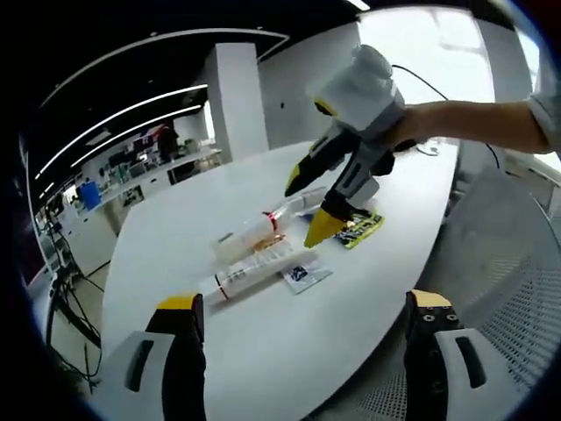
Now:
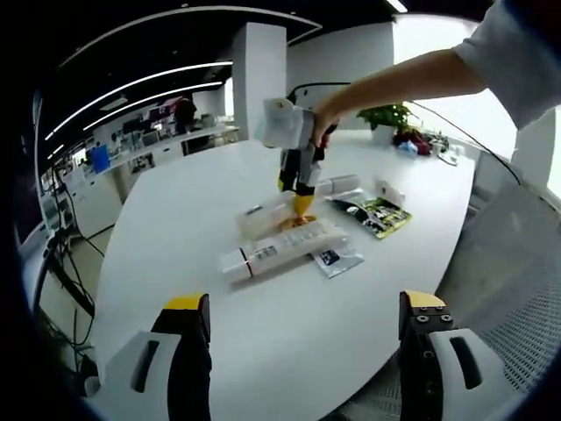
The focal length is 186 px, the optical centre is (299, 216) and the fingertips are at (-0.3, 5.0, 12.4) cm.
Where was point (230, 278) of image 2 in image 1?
[209, 301]
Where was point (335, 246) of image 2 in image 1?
[303, 262]
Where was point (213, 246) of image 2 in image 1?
[194, 272]
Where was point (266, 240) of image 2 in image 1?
[238, 264]
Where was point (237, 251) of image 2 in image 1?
[213, 277]
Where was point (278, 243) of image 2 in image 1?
[247, 266]
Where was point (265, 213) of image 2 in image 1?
[236, 238]
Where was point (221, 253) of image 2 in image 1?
[200, 280]
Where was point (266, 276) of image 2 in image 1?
[240, 297]
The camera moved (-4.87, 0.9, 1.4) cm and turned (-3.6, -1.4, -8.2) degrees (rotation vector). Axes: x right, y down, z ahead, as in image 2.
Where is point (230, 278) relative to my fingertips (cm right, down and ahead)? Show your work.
Same point in image 1: (209, 301)
Lens distortion: too large to triangulate
Estimated depth ≈ 21.2 cm
Right of the camera ≈ -8.5 cm
Down from the camera ≈ 7.8 cm
Offset = (right, down, depth) - fingertips = (-8.5, 7.8, 21.2) - (-0.3, 5.0, 12.4) = (-8.2, 2.8, 8.8) cm
Would the fingertips close on that exact spot? no
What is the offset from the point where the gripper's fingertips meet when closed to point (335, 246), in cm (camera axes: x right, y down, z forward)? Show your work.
Same point in image 1: (303, 262)
Lens distortion: small
With the camera's turn undone = (303, 262) rotated by (3.6, 1.4, 8.2) degrees = (302, 250)
Disparity in x = 302 - 335 = -33 px
Pixels from centre = 302 - 299 = 3 px
Depth = (focal length × move right - pixels from centre × move ahead) / disparity = (186 × (-4.87) - 3 × 1.4) / (-33) = (-905.82 - 4.2) / (-33) = -910.02 / (-33) = 27.6 cm
Right of the camera = (x - centre x) × depth / focal length = (335 - 299) × 27.6 / 186 = 5.3 cm
Down from the camera = (y - centre y) × depth / focal length = (246 - 216) × 27.6 / 186 = 4.5 cm
Offset = (right, down, depth) - fingertips = (5.3, 4.5, 27.6) - (-0.3, 5.0, 12.4) = (5.6, -0.5, 15.2) cm
Would the fingertips close on that exact spot? no
